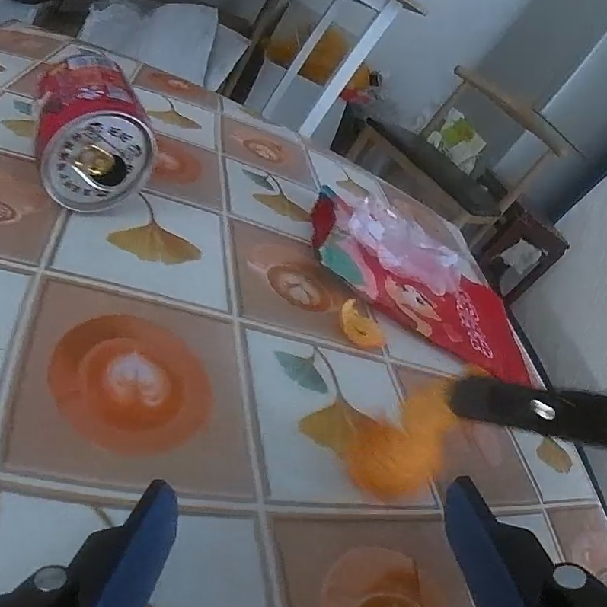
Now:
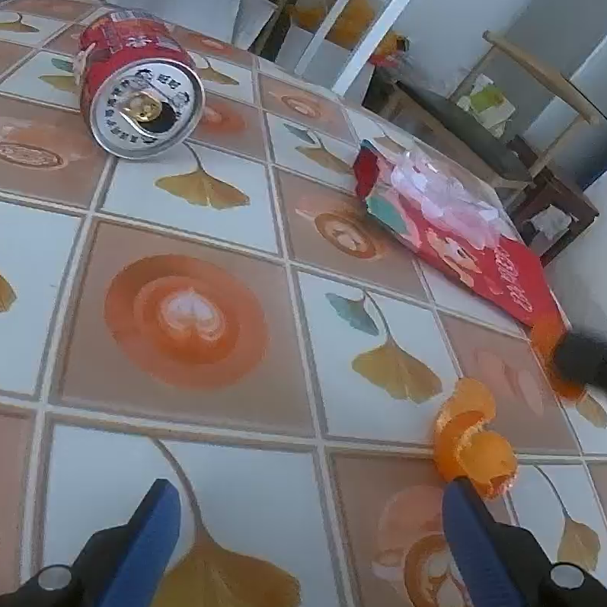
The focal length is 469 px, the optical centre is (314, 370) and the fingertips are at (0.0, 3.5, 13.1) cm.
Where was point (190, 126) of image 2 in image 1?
[142, 178]
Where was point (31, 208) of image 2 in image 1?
out of view
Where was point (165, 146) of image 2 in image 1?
[118, 199]
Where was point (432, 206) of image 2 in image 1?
[389, 254]
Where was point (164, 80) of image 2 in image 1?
[115, 133]
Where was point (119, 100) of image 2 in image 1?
[71, 153]
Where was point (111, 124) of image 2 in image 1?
[63, 177]
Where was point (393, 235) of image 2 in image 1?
[347, 286]
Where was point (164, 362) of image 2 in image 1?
[107, 428]
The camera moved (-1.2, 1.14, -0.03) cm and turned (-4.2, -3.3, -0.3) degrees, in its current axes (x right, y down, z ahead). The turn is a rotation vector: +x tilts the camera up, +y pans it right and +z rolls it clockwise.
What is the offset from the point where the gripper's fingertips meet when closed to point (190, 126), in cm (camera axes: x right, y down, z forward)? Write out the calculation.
Same point in image 1: (142, 178)
Lens distortion: too large to triangulate
Depth ~ 21.6 cm
Right of the camera ~ -6.5 cm
Down from the camera ~ -12.8 cm
From the fingertips = (right, down, depth) - fingertips = (-6.5, -12.8, 21.6) - (0.0, 3.5, 13.1) = (-6.5, -16.3, 8.5) cm
Between the fingers? no
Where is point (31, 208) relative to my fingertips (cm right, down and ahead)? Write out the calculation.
Same point in image 1: out of view, so can't triangulate
Depth ~ 16.5 cm
Right of the camera ~ -12.1 cm
Down from the camera ~ -6.9 cm
From the fingertips = (right, down, depth) - fingertips = (-12.1, -6.9, 16.5) - (0.0, 3.5, 13.1) = (-12.1, -10.4, 3.4) cm
Between the fingers? no
